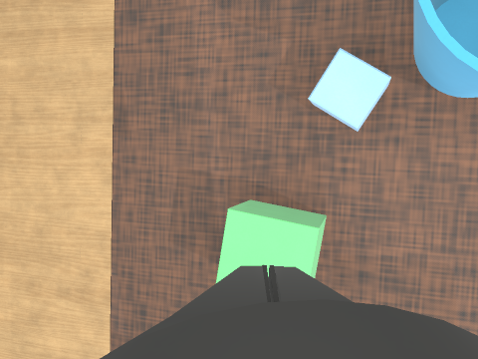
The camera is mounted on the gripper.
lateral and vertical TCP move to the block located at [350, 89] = 4.7 cm to the right, then 3.8 cm up
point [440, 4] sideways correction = 9.5 cm to the right
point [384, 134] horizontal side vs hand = right
